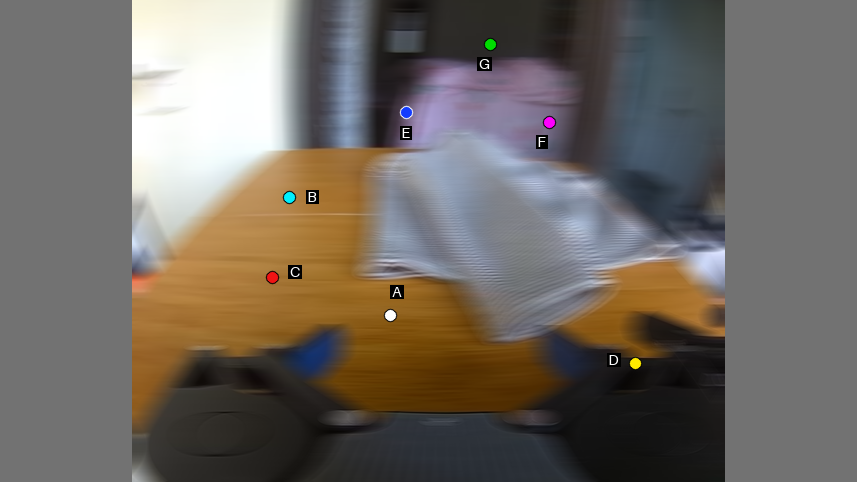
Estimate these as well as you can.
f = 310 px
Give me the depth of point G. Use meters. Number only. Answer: 2.946
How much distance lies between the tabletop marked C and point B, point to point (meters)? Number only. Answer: 0.165
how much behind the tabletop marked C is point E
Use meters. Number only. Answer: 1.094
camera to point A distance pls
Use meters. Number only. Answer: 0.213
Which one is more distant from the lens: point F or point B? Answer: point F
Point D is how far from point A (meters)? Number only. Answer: 0.164
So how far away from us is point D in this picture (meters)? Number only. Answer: 0.079
